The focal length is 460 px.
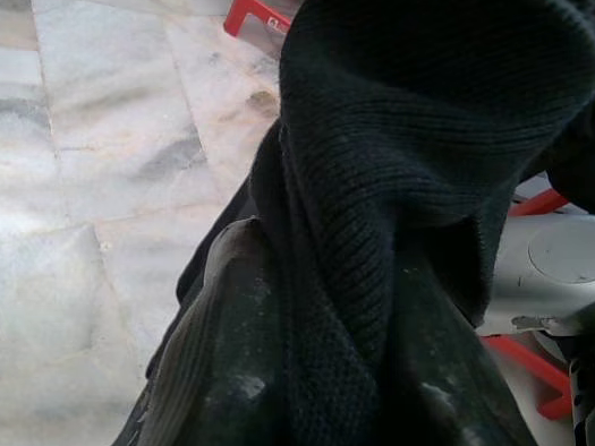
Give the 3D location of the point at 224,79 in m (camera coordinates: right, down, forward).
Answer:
(-0.184, -0.365, 1.153)

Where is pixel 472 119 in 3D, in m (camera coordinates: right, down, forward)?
(0.024, -0.014, 0.064)

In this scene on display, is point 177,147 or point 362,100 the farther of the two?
point 177,147

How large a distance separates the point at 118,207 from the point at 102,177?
78 mm

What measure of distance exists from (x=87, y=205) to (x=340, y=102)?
93.0 cm

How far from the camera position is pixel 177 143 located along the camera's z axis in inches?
40.18

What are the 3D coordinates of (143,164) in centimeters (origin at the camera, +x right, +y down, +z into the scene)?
(-33.0, -12.5, 96.9)

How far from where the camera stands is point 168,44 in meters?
1.148

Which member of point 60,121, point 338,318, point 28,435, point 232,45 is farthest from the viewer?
point 232,45

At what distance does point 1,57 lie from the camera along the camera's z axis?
972 mm

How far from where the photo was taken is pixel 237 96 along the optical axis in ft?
3.744

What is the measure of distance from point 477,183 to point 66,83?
1120mm

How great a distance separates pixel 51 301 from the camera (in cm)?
79.1

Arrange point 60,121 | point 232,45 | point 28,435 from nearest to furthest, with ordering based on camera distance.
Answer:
point 28,435
point 60,121
point 232,45

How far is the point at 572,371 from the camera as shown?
327 mm

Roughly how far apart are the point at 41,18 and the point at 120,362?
839mm

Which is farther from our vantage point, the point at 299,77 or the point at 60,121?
the point at 60,121

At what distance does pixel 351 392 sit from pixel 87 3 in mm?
1330

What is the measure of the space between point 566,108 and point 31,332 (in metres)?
0.871

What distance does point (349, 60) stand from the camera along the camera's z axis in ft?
0.216

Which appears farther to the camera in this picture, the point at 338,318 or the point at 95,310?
the point at 95,310

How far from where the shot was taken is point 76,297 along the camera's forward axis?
0.807m

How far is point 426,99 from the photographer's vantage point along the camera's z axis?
64mm
